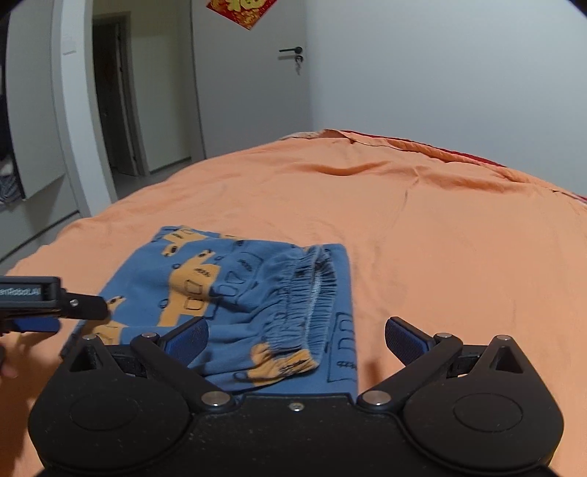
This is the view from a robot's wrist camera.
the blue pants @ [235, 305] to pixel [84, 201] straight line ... 174.8 cm
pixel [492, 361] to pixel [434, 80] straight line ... 181.9 cm
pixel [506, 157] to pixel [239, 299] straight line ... 179.5 cm
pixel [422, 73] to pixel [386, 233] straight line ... 161.1 cm
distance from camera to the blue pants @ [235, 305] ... 19.9 cm
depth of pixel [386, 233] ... 33.0 cm
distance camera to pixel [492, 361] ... 6.8 cm
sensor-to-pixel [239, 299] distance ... 19.9 cm
